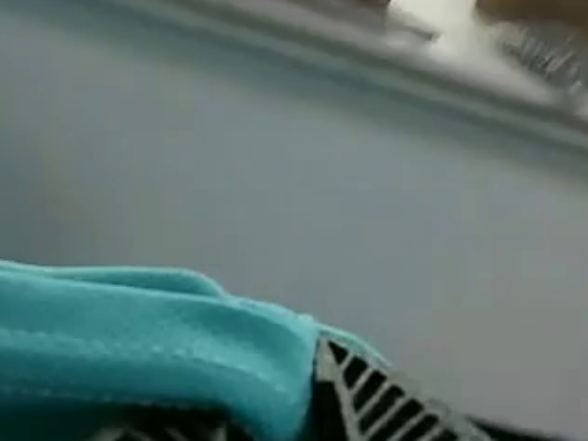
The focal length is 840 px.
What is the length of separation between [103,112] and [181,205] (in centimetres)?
8.1

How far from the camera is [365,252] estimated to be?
0.583 m

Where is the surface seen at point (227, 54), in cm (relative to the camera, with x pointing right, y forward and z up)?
(-4.0, 51.7, 10.1)

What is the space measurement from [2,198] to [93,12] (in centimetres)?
15.9

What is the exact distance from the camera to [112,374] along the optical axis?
0.369 ft

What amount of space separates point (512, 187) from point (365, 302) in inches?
5.42

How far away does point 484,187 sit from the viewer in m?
0.544

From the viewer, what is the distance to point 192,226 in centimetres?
59.0

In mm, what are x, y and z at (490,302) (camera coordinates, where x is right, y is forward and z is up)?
(139, 593, -58)

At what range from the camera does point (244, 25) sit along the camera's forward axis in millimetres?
500

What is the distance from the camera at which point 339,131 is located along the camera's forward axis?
0.536 metres

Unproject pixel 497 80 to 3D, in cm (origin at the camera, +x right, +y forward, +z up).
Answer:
(12.1, 49.6, 8.3)

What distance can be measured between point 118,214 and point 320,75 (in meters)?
0.179

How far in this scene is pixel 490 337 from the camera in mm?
610

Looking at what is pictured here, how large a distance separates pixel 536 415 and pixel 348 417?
0.581m

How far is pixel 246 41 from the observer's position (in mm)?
511

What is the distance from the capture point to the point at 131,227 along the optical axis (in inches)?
23.50

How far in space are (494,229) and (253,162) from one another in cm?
16.6
